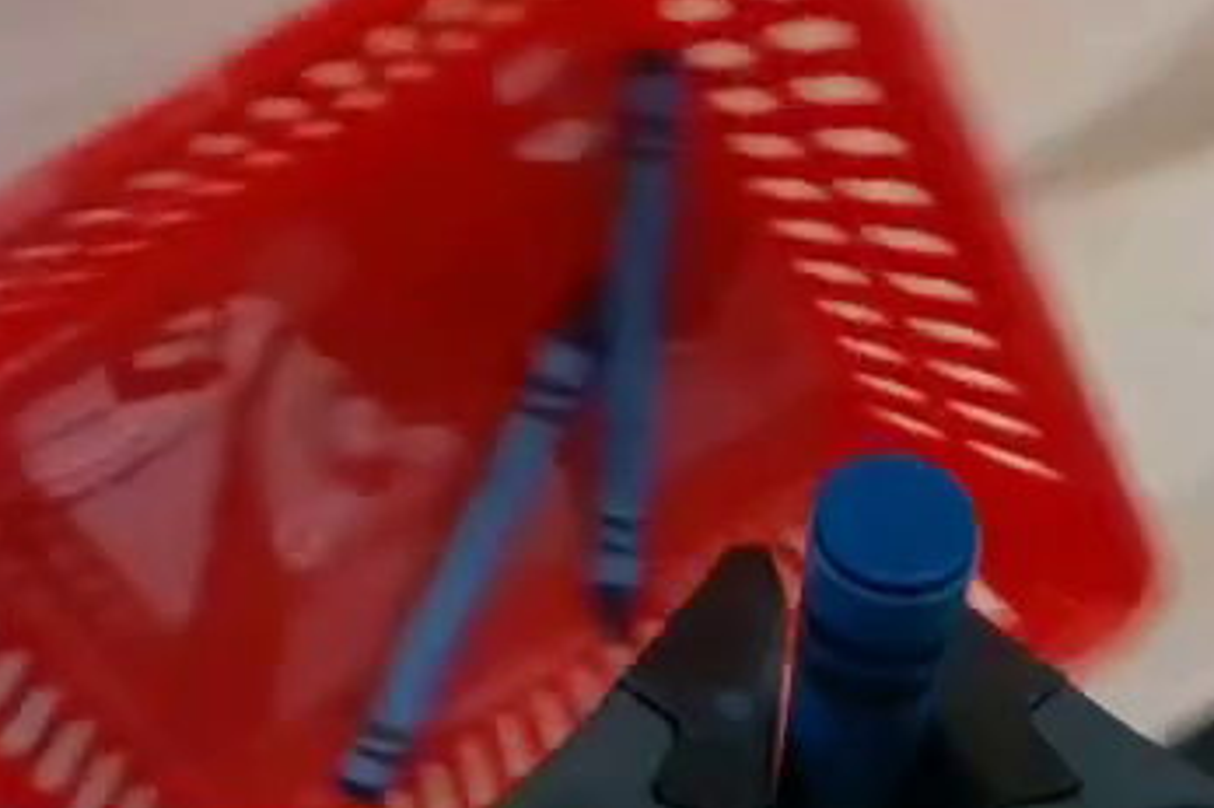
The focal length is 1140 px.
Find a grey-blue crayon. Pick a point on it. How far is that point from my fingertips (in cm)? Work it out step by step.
Where the fingertips would meet: pixel (805, 606), depth ≈ 11.0 cm
Grey-blue crayon: pixel (432, 638), depth ≈ 18.3 cm
Ahead = object depth − fingertip depth = 18.3 − 11.0 = 7.3 cm
Right of the fingertips ≈ -5.3 cm
Down from the fingertips ≈ 1.8 cm
Total distance = √(ahead² + right² + down²) = √(7.3² + (-5.3)² + 1.8²) = 9.2 cm
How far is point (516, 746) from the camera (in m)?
0.187
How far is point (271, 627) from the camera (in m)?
0.181
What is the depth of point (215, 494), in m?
0.173
